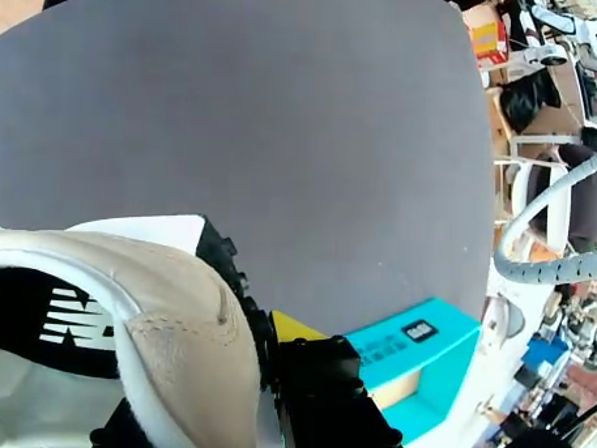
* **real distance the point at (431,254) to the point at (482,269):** 0.236 metres
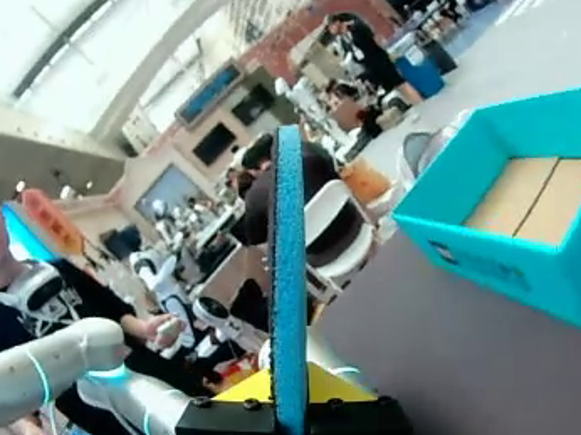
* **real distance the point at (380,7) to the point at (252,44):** 2.665 metres
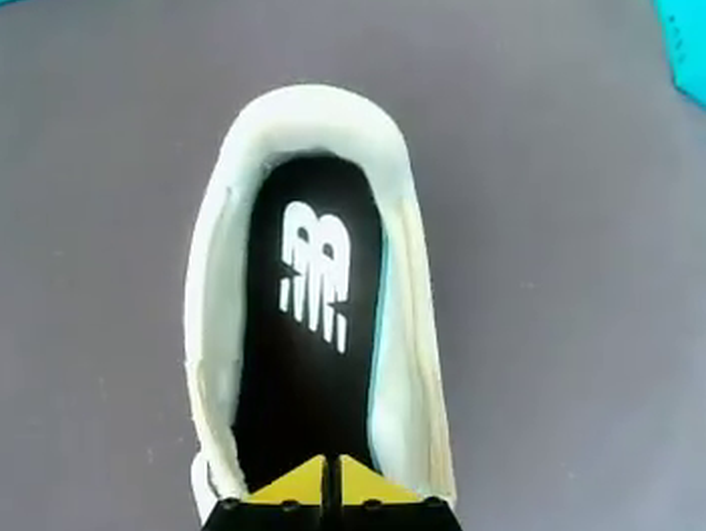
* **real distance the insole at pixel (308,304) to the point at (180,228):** 0.084 metres
